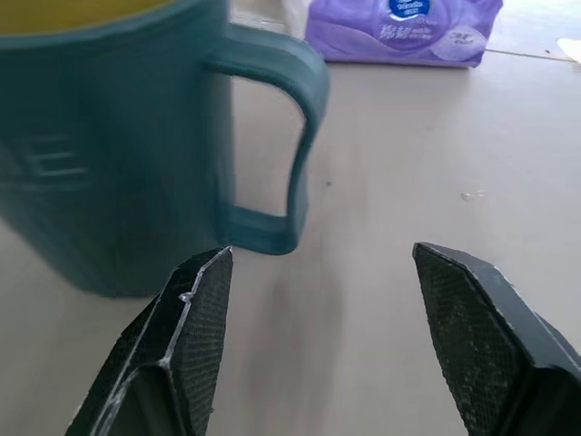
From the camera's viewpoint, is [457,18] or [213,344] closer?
[213,344]

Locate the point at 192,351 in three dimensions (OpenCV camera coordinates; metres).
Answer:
(-0.017, 0.025, 0.066)

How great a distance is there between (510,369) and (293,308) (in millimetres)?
79

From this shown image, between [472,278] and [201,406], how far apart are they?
58mm

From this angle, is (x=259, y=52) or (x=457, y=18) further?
(x=457, y=18)

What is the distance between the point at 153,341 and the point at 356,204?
0.393 feet

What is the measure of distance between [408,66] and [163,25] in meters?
0.234

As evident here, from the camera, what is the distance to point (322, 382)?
0.376 ft

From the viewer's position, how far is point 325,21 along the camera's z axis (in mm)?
233

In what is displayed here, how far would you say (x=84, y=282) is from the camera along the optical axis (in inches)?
4.63

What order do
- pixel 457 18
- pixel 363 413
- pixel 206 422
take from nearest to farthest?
pixel 206 422, pixel 363 413, pixel 457 18

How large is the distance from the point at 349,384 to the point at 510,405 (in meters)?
0.062

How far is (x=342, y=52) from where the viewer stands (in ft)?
0.810

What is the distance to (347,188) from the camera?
0.169 meters

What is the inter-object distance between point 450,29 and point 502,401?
249 mm

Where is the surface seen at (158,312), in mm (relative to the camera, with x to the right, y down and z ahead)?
(-24, 18, 66)

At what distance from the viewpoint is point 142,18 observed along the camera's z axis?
67mm

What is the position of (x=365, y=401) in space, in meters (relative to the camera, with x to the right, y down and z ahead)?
(0.025, 0.057, 0.111)

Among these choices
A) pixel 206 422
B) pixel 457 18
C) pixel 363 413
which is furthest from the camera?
pixel 457 18

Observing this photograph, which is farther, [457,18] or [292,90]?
[457,18]

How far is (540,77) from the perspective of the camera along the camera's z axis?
0.266m

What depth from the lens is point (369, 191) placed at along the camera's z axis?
170 mm

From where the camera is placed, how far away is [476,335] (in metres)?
0.069
